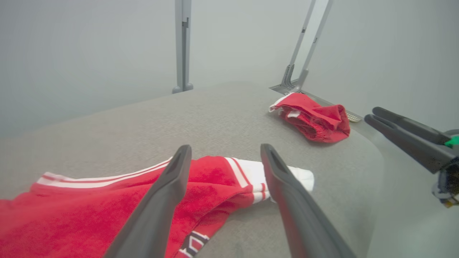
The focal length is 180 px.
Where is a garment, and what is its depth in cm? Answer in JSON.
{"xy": [321, 121], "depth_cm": 35.1}
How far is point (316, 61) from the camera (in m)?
1.22
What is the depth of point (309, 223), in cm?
6.0
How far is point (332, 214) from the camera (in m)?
0.26
